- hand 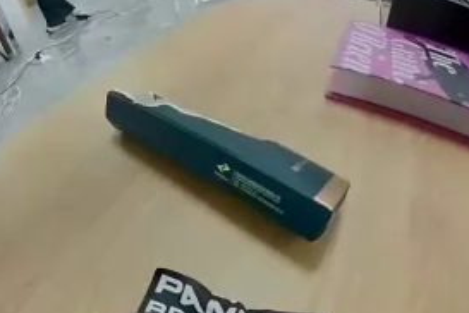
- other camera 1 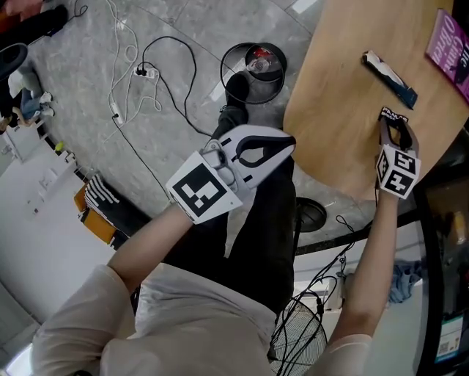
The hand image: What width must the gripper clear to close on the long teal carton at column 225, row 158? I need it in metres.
0.033 m

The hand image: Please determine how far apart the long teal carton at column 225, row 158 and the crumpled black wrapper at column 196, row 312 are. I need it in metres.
0.078 m

